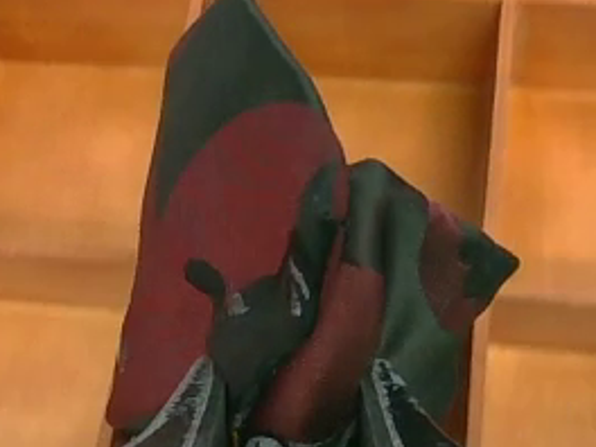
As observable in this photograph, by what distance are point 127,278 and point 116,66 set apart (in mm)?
97

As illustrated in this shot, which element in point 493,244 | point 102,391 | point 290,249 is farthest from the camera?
point 102,391

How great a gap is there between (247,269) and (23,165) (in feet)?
0.548

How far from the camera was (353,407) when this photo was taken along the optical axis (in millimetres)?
129

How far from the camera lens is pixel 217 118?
0.497 ft

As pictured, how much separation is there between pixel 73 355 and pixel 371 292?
148 mm

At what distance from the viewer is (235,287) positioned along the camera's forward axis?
0.137 metres

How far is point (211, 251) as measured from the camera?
0.143 m

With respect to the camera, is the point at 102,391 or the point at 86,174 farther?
the point at 86,174

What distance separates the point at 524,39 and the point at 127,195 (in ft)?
0.415

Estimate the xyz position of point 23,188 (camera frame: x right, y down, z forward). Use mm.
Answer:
(-86, -11, 279)

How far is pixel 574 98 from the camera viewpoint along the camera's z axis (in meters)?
0.271

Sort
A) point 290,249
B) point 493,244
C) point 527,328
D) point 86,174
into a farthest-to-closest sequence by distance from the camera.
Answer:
point 86,174, point 527,328, point 493,244, point 290,249

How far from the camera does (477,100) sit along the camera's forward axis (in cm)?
27.3

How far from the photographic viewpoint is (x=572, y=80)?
26.5cm

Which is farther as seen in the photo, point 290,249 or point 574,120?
point 574,120

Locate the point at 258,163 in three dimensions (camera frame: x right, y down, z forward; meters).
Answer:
(-0.006, -0.010, 0.144)

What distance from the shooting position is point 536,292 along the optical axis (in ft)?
0.661

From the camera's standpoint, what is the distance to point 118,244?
0.269m

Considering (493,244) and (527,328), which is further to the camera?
(527,328)

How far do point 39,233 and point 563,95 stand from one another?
0.545ft

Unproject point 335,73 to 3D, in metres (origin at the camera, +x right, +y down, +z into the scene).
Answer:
(0.012, -0.047, 0.281)
